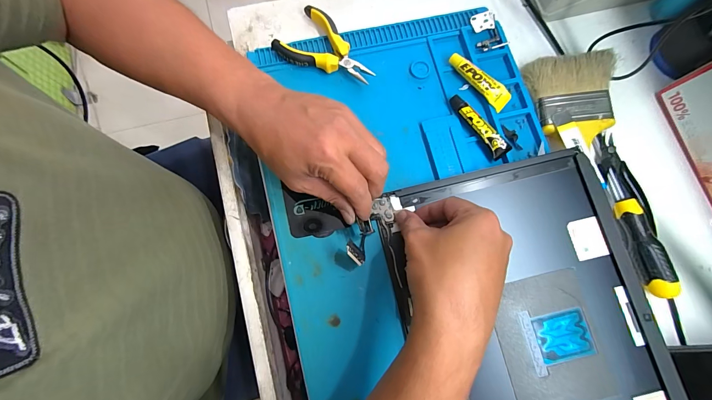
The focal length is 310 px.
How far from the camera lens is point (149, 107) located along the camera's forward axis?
3.635 ft

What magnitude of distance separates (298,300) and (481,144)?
10.40 inches

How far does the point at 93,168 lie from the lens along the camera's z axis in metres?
0.238

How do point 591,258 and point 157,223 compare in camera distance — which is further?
point 591,258

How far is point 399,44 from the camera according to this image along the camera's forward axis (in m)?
0.381

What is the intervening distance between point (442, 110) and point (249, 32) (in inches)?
9.97

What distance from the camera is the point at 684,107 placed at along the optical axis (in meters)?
0.362

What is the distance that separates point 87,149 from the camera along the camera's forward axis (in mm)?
243

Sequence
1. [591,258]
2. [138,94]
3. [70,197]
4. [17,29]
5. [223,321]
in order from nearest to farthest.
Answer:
[70,197], [17,29], [591,258], [223,321], [138,94]

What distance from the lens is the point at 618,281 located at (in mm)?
314

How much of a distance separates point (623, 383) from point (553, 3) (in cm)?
41.8

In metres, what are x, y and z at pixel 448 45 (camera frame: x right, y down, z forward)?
(0.114, -0.190, 0.384)

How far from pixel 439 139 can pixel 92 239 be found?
327 mm

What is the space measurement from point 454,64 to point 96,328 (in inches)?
16.00

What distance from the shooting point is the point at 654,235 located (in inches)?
12.85

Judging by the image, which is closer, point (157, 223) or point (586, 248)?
point (157, 223)

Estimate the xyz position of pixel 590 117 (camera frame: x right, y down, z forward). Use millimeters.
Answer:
(259, -91, 345)

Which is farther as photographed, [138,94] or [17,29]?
[138,94]

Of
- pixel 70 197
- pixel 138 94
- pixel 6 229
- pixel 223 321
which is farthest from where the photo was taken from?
pixel 138 94

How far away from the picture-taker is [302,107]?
25.5 centimetres

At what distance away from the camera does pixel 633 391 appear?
297mm

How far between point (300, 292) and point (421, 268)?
0.142 m

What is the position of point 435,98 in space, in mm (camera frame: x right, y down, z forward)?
(94, -120, 368)
